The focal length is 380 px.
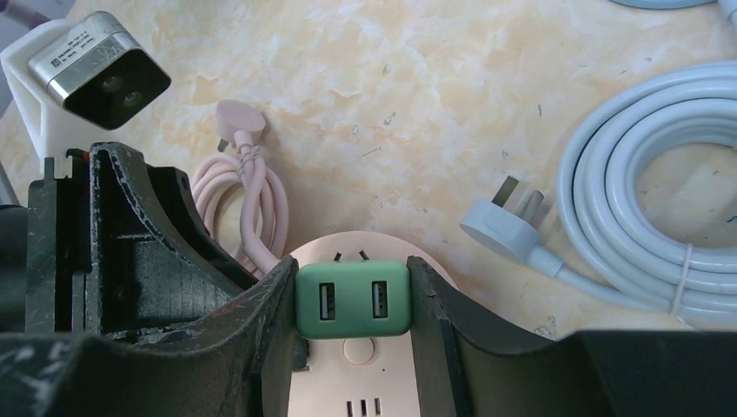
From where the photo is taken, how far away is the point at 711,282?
0.130 meters

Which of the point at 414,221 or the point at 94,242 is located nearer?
the point at 94,242

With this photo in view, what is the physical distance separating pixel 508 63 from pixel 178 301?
0.217 metres

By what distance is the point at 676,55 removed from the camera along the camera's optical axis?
0.188 m

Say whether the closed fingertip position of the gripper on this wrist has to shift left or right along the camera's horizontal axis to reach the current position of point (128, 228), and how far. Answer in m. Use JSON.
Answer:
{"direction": "left", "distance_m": 0.094}

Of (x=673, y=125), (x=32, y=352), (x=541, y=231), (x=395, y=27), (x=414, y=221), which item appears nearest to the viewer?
(x=32, y=352)

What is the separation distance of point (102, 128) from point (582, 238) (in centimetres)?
23.2

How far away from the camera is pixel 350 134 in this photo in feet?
0.852

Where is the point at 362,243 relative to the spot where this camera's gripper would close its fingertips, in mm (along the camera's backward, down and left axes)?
(-27, -5, -1)

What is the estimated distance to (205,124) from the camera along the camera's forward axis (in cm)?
32.6

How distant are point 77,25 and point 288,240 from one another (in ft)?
0.522

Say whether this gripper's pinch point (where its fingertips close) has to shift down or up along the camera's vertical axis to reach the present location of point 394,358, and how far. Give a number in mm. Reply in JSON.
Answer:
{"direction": "down", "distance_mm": 47}

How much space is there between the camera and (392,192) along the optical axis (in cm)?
23.7

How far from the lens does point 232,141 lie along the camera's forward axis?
0.292 m

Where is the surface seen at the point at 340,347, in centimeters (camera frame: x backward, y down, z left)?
(-17.1, 6.2, 1.3)

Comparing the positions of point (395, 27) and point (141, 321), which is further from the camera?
point (395, 27)

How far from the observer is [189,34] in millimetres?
366

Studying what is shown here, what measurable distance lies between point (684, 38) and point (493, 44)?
3.71 inches

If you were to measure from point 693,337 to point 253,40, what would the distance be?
14.01 inches

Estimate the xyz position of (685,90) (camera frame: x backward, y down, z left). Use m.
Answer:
(-0.147, -0.048, -0.125)

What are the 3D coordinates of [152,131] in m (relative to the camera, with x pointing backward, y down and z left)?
(-0.356, -0.076, 0.207)

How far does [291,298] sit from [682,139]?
182mm

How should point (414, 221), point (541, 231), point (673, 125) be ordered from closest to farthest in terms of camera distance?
point (673, 125) < point (541, 231) < point (414, 221)

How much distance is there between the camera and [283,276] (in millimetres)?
116

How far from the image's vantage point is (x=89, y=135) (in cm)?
17.7

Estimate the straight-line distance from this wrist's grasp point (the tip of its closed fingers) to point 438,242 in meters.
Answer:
0.082

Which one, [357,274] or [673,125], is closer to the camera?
[357,274]
